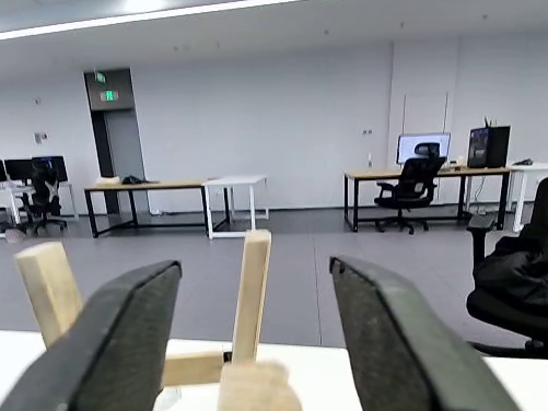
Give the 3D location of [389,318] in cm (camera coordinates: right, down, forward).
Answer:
(2.3, 2.3, 6.5)

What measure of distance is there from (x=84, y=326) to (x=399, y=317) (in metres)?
0.06

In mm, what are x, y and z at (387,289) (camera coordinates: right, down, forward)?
(25, 18, 72)

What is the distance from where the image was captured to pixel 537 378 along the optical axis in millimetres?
373

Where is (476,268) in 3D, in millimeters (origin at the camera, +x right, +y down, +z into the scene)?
(689, 216, 1137)

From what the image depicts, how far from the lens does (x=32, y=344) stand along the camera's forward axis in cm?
47.6

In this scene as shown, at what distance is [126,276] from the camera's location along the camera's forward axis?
81 mm

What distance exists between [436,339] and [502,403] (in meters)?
0.01

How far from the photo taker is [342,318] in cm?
8.8

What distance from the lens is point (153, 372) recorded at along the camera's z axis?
7.5 cm

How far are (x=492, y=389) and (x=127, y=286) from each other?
73 millimetres

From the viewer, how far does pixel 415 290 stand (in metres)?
0.07

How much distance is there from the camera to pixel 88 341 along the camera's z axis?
0.195ft

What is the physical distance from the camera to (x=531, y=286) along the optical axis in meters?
0.98

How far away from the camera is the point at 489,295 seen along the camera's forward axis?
41.37 inches

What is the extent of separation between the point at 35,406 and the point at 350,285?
0.223 ft
